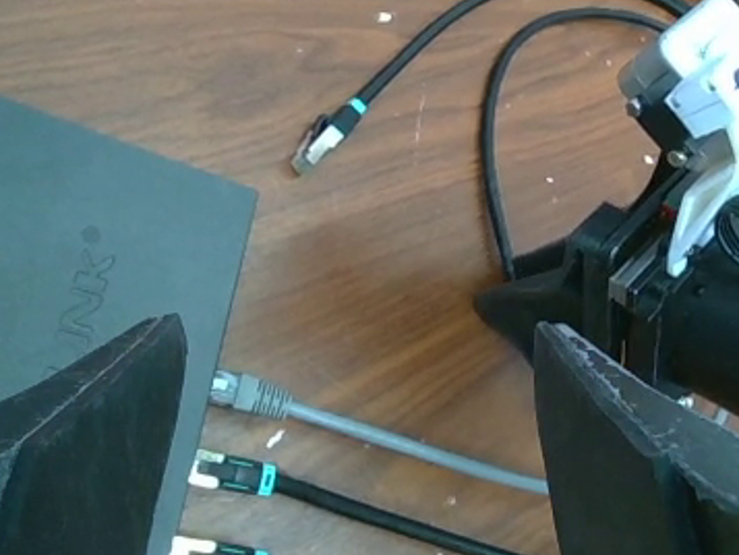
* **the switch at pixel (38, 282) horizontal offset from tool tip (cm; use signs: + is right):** -10.8
